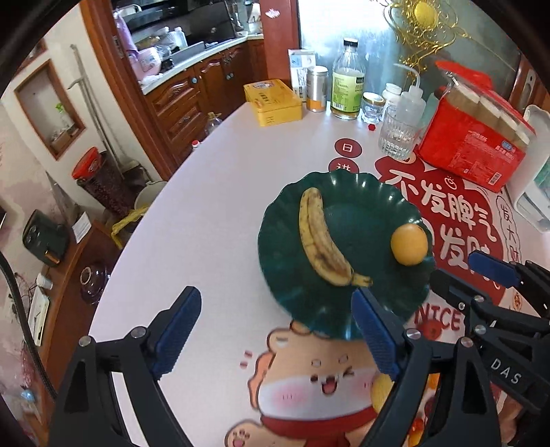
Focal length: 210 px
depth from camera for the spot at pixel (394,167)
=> 34.5 centimetres
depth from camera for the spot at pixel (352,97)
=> 37.2 centimetres
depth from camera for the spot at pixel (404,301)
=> 21.5 centimetres
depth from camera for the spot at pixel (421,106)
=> 30.9 centimetres
